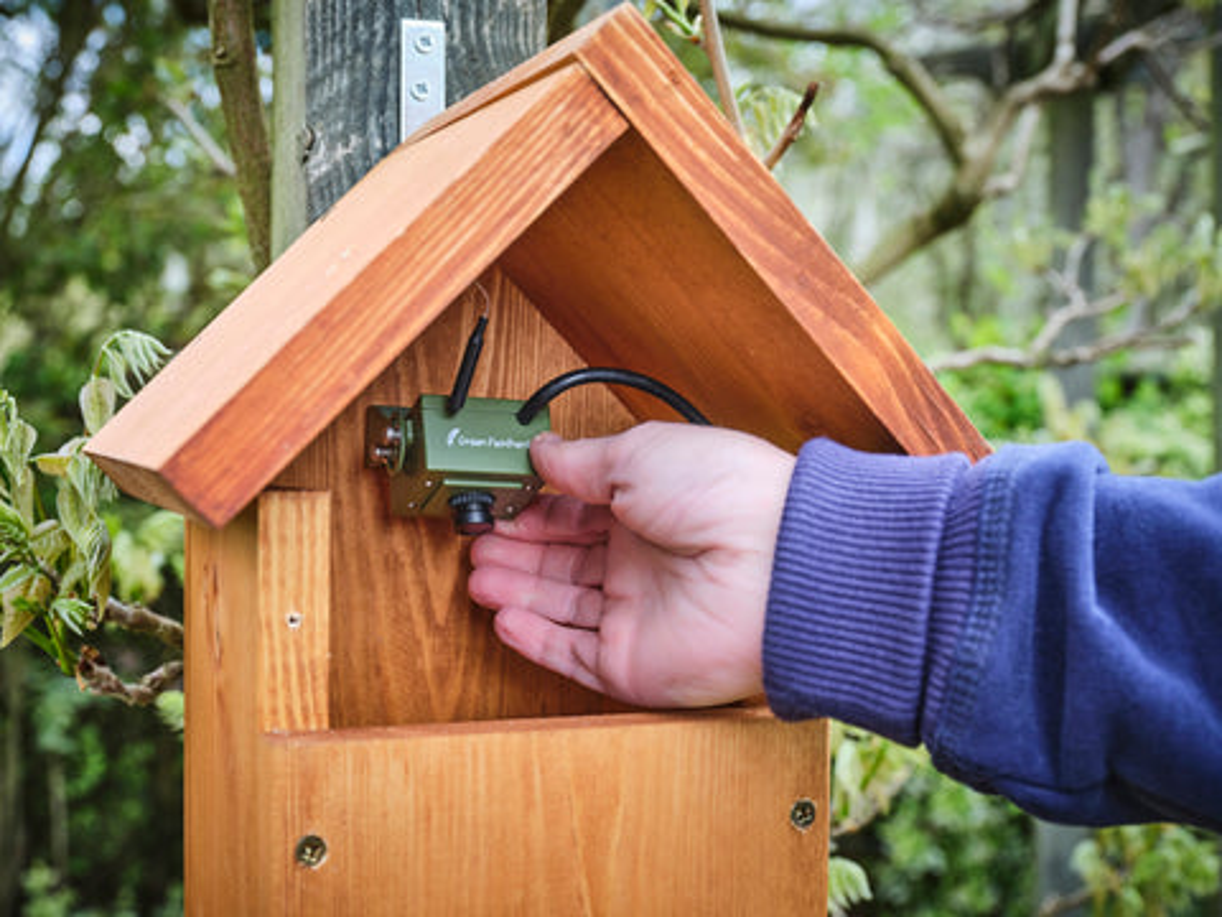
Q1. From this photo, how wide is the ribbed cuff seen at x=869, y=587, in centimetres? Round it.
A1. 8

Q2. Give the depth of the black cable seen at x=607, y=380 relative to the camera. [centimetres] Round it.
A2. 61

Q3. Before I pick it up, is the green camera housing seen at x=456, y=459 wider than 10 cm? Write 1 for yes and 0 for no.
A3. 0

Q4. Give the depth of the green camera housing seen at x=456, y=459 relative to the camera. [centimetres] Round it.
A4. 58

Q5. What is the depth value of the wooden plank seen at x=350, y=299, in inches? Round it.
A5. 20

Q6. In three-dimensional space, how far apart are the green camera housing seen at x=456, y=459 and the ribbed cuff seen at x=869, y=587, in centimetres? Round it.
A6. 14

